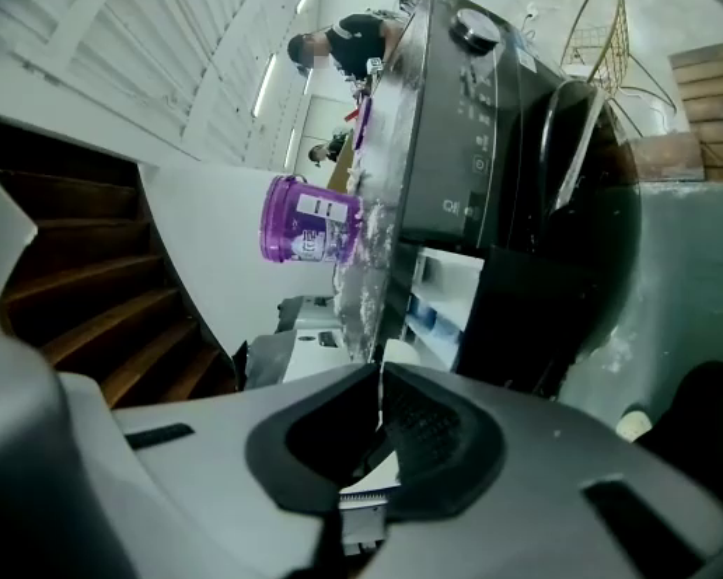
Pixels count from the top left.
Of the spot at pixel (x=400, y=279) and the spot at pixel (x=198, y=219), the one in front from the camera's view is the spot at pixel (x=400, y=279).
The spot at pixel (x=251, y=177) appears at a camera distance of 138.5 centimeters.
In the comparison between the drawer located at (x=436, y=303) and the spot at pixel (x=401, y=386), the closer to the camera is the spot at pixel (x=401, y=386).
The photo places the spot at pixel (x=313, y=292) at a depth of 166.8 centimeters.
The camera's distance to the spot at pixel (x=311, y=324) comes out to 114.8 centimeters.
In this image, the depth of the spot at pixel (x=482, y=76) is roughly 14.4 centimeters.
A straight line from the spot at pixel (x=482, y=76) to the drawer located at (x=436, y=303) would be 26.8 centimeters long.
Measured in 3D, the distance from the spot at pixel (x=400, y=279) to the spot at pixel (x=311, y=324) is 100.6 centimeters.
